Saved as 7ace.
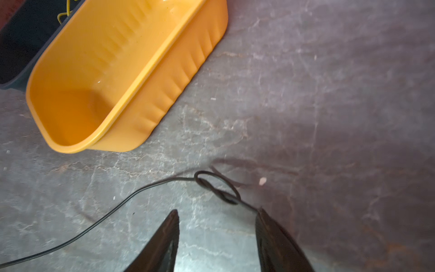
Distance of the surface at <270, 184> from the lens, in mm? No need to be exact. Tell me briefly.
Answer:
About 138 mm from the camera.
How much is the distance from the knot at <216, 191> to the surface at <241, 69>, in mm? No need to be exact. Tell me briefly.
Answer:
The distance is about 129 mm.
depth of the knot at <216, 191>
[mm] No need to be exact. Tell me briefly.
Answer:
Its depth is about 150 mm.
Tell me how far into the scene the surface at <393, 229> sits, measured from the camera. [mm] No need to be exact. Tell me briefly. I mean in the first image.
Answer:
Estimated at 109 mm.
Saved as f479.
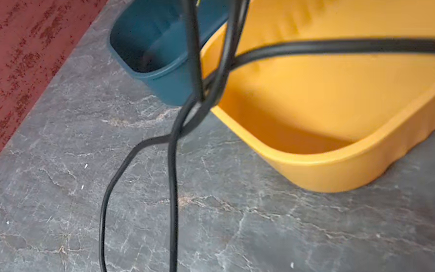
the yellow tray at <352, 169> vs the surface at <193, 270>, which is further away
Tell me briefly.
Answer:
The surface at <193, 270> is deeper.
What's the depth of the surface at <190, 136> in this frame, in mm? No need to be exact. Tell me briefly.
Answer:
Somewhere near 348 mm.
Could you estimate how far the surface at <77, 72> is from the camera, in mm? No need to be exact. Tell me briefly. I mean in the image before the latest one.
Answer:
Depth: 213 mm.
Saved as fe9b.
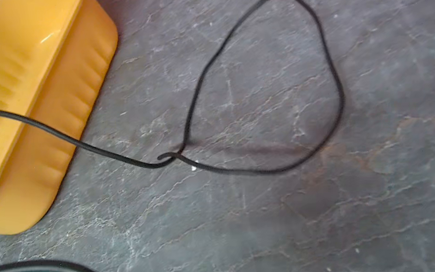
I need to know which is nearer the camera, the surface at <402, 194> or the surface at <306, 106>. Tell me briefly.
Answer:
The surface at <402, 194> sits closer.
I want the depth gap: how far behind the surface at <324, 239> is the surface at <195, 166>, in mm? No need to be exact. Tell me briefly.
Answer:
It's 56 mm deeper.
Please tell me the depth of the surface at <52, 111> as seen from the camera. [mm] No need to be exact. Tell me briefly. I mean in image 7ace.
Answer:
Depth: 171 mm.
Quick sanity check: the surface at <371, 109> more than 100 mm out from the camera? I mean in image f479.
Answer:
Yes.
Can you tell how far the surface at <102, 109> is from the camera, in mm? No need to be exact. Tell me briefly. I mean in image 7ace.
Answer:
222 mm, roughly.
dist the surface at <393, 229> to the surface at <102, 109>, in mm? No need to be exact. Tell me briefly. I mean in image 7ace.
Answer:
It comes to 326 mm.
